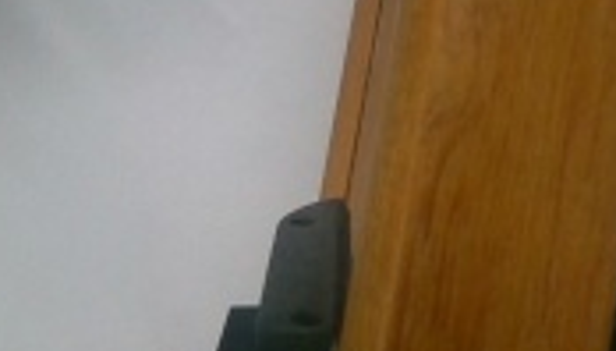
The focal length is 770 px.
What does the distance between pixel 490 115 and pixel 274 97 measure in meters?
0.142

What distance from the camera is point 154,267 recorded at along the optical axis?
0.693 feet

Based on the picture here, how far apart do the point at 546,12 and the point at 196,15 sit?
0.164 meters

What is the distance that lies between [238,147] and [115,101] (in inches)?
1.71

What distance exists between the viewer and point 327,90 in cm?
19.9

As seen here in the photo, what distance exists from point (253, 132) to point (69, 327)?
7.7cm

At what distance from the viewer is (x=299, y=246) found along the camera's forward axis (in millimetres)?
107

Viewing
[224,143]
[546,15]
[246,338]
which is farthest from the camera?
[224,143]

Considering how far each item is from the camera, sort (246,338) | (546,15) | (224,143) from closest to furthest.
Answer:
(546,15) → (246,338) → (224,143)

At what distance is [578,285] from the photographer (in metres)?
0.066

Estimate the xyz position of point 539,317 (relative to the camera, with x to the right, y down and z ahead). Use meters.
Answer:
(0.020, 0.012, 0.066)

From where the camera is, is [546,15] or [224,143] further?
[224,143]

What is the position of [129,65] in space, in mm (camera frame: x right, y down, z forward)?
(-51, -31, 225)

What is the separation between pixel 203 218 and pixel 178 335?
0.032 m

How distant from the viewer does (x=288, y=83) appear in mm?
204

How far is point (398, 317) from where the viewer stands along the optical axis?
0.217ft

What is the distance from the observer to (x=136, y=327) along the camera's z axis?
21.0 cm

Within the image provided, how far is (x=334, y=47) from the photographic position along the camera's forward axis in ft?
0.658

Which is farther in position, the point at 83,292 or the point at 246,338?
the point at 83,292

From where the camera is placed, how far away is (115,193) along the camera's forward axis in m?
0.220

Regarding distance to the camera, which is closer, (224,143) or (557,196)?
(557,196)

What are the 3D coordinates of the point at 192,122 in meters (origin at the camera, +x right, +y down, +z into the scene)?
(-0.031, -0.014, 0.213)
